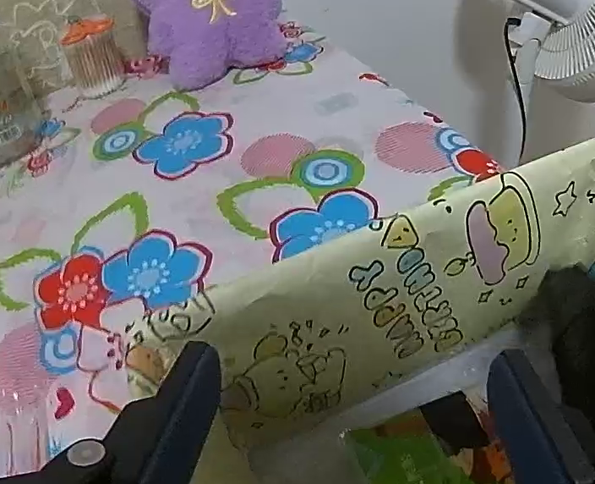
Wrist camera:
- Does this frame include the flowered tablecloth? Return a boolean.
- true
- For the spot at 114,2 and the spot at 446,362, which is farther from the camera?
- the spot at 114,2
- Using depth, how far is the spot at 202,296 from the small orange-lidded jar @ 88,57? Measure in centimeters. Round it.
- about 42 cm
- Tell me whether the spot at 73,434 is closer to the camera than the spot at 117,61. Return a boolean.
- true
